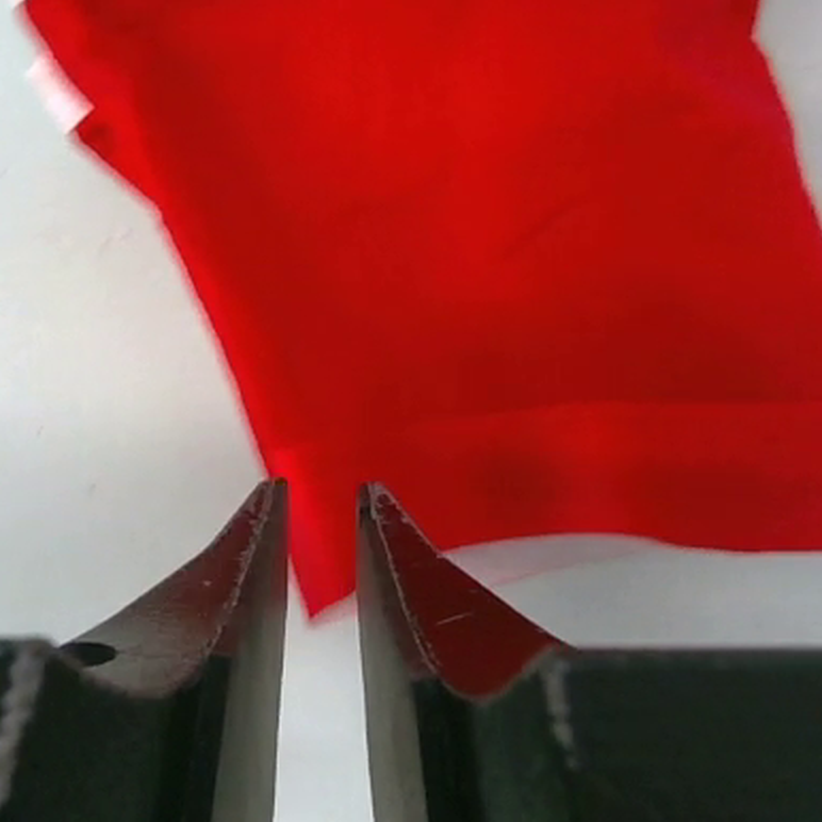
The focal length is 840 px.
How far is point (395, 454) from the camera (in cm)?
22.7
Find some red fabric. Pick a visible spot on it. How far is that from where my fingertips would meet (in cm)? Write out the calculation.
Where the fingertips would meet: at (320, 500), depth ~ 14.9 cm
Red fabric: at (456, 143), depth ~ 22.1 cm
Forward = object depth - fingertip depth = 22.1 - 14.9 = 7.2 cm
Right of the fingertips ~ 3.6 cm
Down from the fingertips ~ -8.7 cm
Total distance = sqrt(forward**2 + right**2 + down**2) = sqrt(7.2**2 + 3.6**2 + (-8.7)**2) = 11.9 cm
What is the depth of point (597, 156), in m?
0.217
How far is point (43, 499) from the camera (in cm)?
26.1
